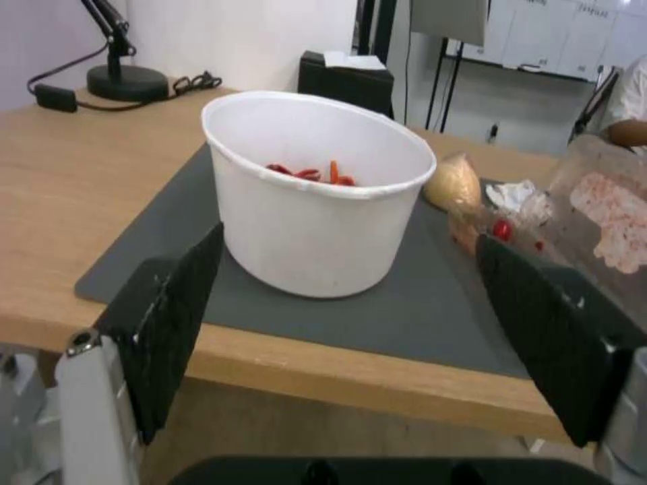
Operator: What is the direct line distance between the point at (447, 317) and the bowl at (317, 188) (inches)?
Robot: Approximately 6.4 inches
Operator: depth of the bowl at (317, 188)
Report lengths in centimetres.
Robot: Approximately 22.5 centimetres
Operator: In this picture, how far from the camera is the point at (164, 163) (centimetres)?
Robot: Approximately 44.3 centimetres
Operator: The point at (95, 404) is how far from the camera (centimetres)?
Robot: Approximately 6.4 centimetres
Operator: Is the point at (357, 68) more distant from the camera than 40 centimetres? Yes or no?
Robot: Yes
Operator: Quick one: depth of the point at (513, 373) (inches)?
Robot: Approximately 10.4 inches
